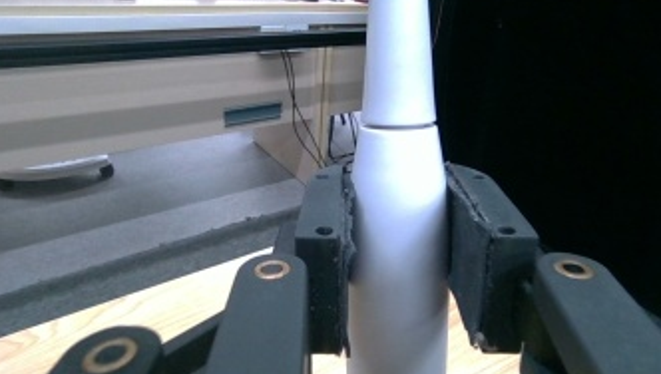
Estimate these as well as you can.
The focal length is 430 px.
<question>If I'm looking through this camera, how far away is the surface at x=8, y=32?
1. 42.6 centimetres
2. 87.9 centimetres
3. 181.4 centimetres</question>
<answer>2</answer>
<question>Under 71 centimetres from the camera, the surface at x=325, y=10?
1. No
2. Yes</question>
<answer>1</answer>
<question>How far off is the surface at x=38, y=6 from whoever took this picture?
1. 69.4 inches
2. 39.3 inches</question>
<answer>2</answer>
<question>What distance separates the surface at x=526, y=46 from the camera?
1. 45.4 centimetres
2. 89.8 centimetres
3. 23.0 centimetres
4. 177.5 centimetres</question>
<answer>2</answer>
